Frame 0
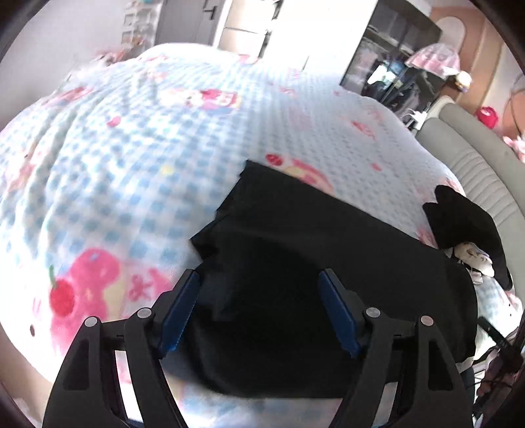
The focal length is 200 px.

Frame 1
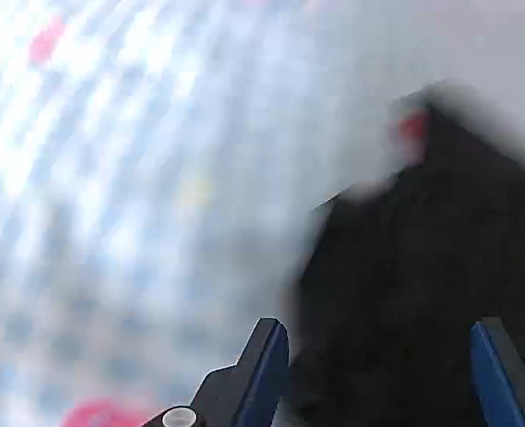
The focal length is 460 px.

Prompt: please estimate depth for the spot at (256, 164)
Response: ~0.310 m

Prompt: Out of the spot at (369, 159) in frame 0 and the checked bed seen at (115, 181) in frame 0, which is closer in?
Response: the checked bed seen at (115, 181) in frame 0

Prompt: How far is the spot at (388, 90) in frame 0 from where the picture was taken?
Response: ~1.439 m

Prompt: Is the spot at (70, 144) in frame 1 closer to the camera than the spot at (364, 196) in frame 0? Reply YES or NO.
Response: YES

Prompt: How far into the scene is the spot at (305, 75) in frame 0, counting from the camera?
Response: ~0.867 m

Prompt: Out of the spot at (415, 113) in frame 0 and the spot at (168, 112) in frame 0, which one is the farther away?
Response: the spot at (415, 113) in frame 0

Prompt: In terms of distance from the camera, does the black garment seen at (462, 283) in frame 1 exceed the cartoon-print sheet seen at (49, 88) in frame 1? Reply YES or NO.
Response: NO

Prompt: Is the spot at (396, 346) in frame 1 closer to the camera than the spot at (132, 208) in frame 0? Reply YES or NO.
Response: NO

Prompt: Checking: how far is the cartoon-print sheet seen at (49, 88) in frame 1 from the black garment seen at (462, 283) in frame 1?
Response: ~0.321 m

